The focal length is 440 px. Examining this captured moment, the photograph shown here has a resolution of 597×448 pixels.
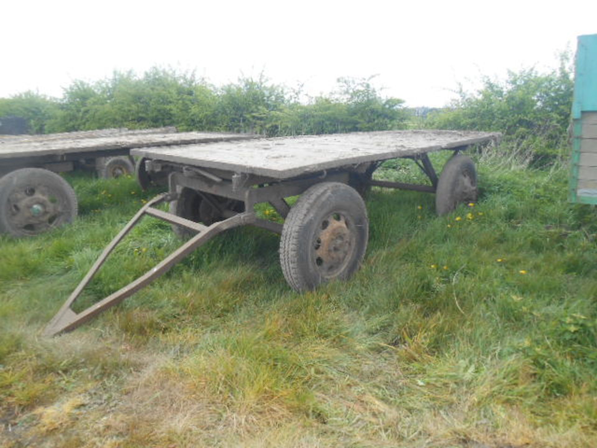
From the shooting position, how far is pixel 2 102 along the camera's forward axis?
43.3 feet

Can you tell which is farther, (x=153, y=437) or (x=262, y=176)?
(x=262, y=176)

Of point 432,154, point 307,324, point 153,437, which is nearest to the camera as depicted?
point 153,437

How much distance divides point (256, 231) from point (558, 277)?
2699 millimetres

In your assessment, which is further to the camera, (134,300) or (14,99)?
(14,99)

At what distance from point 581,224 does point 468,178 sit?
1.29 metres

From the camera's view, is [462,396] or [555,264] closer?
[462,396]

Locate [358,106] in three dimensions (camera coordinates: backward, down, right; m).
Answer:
(-8.47, -2.26, 1.14)

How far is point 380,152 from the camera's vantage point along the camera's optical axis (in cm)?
365

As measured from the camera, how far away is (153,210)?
12.3 ft

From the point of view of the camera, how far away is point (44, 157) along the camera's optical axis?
201 inches

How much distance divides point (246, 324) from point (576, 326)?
205 cm

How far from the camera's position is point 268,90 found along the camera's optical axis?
376 inches

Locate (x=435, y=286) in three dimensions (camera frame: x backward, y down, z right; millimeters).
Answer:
(-3283, 467, 1018)

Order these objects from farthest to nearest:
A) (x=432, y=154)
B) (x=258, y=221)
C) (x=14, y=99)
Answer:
(x=14, y=99) > (x=432, y=154) > (x=258, y=221)

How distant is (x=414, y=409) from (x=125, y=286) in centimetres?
234

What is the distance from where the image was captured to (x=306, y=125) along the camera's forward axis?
877cm

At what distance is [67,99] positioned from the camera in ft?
38.9

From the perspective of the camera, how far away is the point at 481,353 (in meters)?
2.58

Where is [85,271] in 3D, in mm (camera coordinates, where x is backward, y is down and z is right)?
(-3742, 400, -1805)

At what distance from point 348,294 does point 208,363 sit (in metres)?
1.23

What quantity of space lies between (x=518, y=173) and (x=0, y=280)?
6.50 metres

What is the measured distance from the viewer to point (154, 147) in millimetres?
4484
